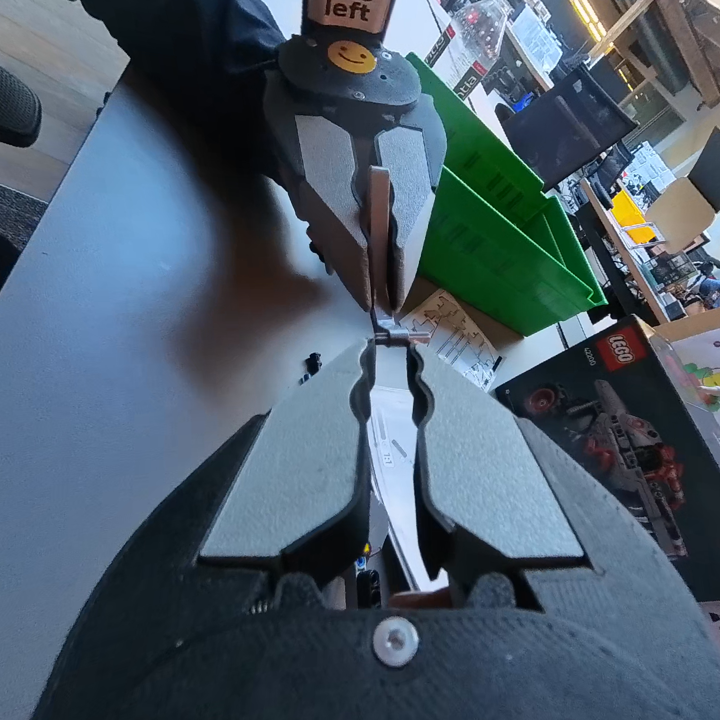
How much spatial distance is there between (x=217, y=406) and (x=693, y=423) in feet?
1.017

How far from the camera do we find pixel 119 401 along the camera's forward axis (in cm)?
18.7

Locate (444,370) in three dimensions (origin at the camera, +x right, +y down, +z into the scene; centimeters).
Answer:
(2.6, 0.3, 11.3)

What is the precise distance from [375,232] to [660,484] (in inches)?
10.52

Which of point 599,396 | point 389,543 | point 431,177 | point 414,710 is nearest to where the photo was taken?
point 414,710

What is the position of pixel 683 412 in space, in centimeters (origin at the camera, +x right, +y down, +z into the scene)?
(23.0, 3.7, 24.9)

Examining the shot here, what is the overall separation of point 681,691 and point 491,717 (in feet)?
0.086

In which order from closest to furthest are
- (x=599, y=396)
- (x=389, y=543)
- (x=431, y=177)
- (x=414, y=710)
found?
(x=414, y=710)
(x=431, y=177)
(x=389, y=543)
(x=599, y=396)

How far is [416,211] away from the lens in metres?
0.177

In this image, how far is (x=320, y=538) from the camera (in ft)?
0.218

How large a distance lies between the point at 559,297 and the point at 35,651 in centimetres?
47.2

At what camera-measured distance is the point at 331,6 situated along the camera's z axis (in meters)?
0.202

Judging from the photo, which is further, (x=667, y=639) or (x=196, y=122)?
(x=196, y=122)

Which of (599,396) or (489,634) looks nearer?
(489,634)

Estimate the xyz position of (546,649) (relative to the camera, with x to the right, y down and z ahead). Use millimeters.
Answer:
(24, 37, 45)

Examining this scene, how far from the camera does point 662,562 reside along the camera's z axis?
5.7 centimetres

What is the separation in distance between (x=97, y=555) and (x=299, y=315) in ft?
0.575

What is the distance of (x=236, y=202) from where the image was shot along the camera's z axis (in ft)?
0.987

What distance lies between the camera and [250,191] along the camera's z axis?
0.316 meters

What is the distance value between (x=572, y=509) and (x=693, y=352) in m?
0.436

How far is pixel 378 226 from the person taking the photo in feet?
0.527

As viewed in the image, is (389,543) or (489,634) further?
(389,543)

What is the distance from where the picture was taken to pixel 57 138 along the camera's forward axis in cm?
113.5
